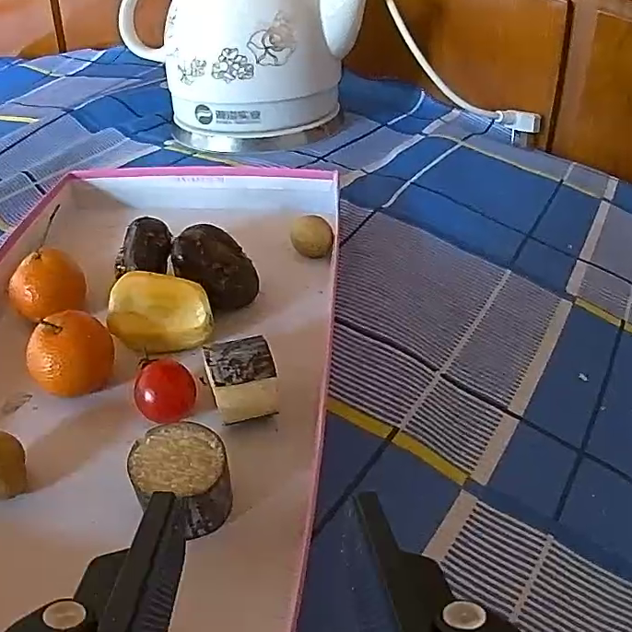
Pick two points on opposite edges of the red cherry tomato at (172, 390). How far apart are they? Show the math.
Real span ≈ 2.6 cm
Edge pixels: (134, 390), (196, 390)
Apparent span = 196 − 134 = 62 px
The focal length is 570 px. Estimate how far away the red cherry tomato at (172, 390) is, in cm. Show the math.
Distance = focal length × real span ÷ apparent span = 570 × 2.6 ÷ 62 = 23.9 cm
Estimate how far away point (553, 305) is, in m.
0.297
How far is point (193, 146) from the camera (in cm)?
45.5
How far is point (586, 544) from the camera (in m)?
0.192
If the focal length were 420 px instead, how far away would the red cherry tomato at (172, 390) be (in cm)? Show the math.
Distance = focal length × real span ÷ apparent span = 420 × 2.6 ÷ 62 = 17.6 cm
